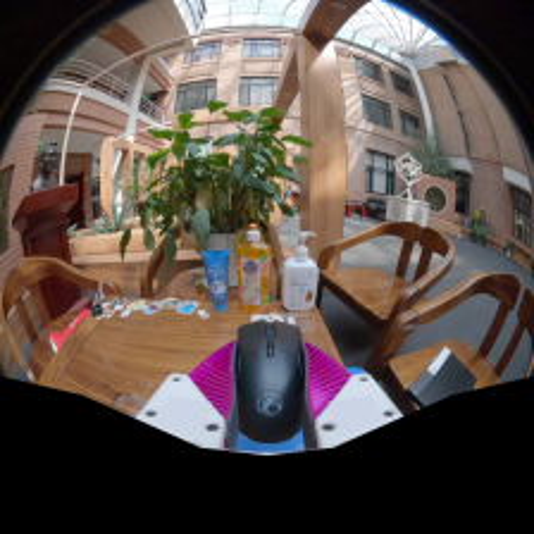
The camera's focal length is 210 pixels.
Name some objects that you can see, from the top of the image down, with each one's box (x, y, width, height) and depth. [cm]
green potted plant: [141, 100, 171, 162]; 87.9 cm
wooden chair: [317, 222, 138, 114]; 87.8 cm
orange liquid bottle: [236, 224, 36, 91]; 47.0 cm
wooden chair: [141, 224, 62, 74]; 145.6 cm
white pump bottle: [281, 231, 38, 81]; 50.0 cm
blue tube: [203, 250, 26, 62]; 48.5 cm
sticker: [160, 298, 21, 12]; 54.7 cm
sticker: [176, 300, 24, 15]; 54.5 cm
sticker: [143, 303, 19, 12]; 51.7 cm

